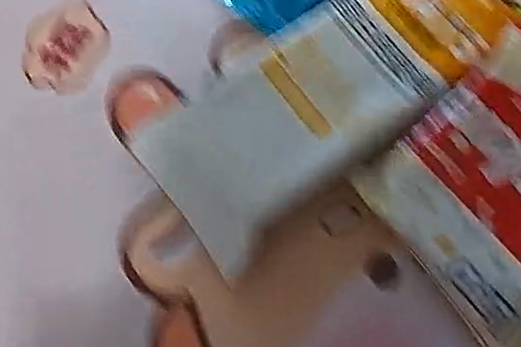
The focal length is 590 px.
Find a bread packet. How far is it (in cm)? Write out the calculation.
Position in the image: (347, 75)
Endpoints: (274, 37), (375, 152)
Size in pixels = sqrt((375 - 274)^2 + (152 - 37)^2) = 153 px
Physical size ≈ 4.5 cm
Distance = focal length * physical size / size in pixels = 590 * 4.5 / 153 = 17.4 cm
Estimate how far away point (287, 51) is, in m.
0.167
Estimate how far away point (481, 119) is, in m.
0.149
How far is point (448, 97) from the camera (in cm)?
15.6
